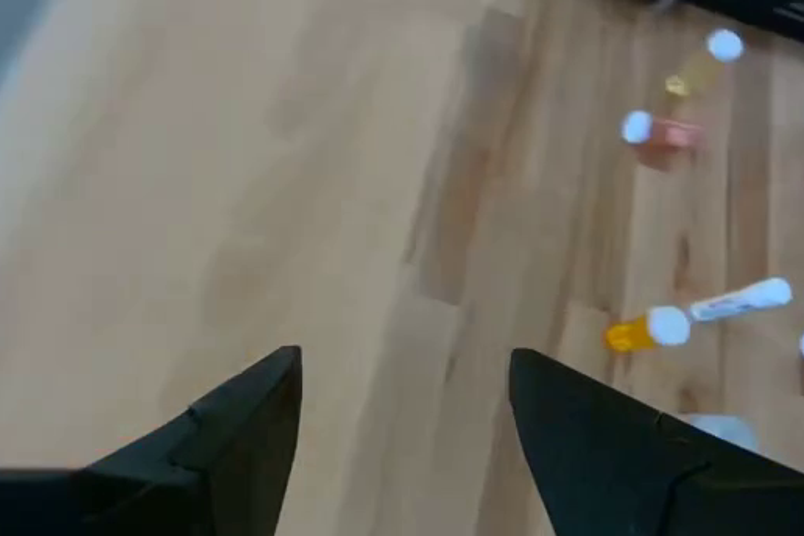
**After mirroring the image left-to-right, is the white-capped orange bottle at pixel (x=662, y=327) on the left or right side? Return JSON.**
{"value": "left"}

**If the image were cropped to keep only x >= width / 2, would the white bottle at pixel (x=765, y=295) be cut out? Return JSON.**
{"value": "no"}

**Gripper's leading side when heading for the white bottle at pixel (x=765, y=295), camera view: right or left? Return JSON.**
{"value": "right"}

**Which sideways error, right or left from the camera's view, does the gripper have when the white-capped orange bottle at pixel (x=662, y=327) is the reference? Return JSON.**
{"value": "left"}

